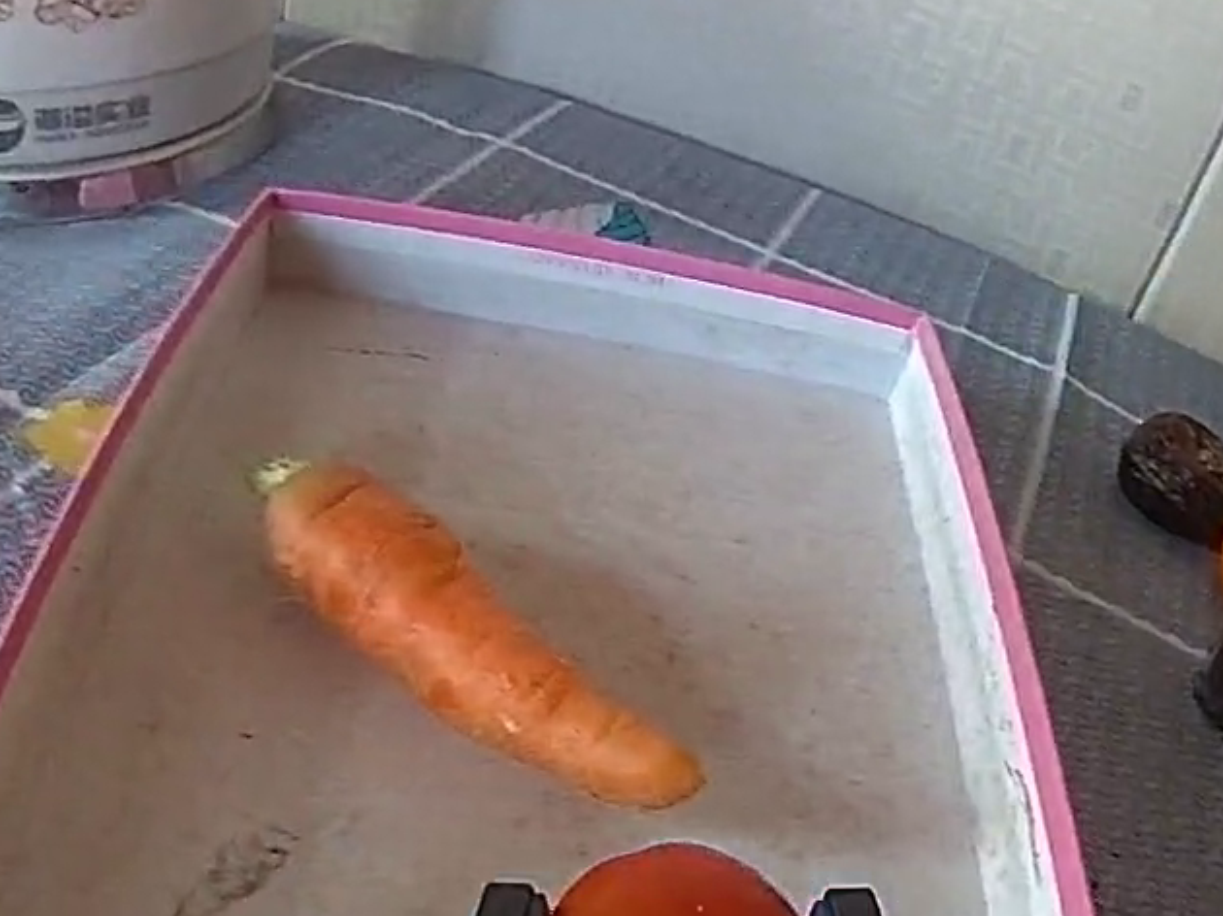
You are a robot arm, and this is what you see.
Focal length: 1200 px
Starting at the middle of the photo, does the path to the shallow pink-rimmed white tray at (191,816) head away from or towards the right border?
A: towards
B: away from
B
Is the orange carrot at (363,554)'s pixel x-coordinate less than half the image width?
A: no
B: yes
B
